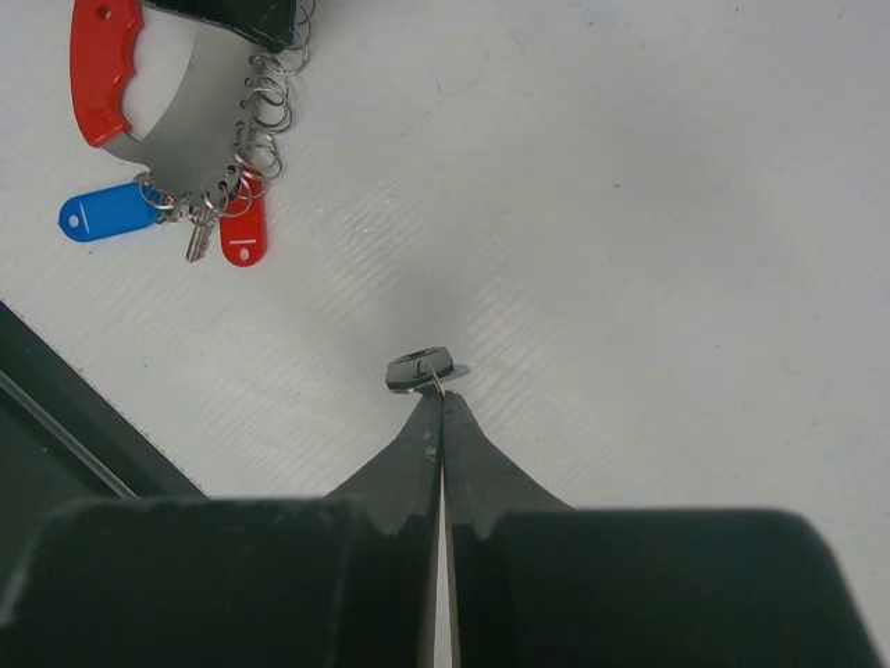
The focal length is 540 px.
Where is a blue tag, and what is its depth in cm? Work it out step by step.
Location: (113, 212)
Opposite edges: (59, 225), (146, 203)
Span in the image = sqrt((146 - 59)^2 + (225 - 203)^2) = 90 px
Physical span ≈ 4.2 cm
Depth = focal length * physical span / span in the image = 540 * 4.2 / 90 = 25.2 cm
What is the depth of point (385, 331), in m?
0.270
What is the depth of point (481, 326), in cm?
27.2
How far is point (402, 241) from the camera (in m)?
0.265
